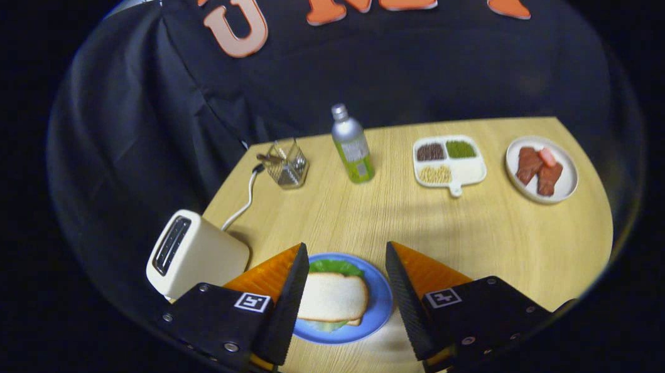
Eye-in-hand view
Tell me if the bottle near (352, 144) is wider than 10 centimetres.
nope
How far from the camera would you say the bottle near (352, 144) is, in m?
Maybe 0.388 metres.
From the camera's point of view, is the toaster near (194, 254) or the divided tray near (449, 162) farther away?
The more distant is the divided tray.
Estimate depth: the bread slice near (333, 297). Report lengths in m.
Roughly 0.252 metres from the viewpoint.
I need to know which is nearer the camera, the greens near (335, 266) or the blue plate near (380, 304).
The blue plate is nearer the lens.
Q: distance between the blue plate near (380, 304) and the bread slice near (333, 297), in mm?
Roughly 72 millimetres in a straight line.
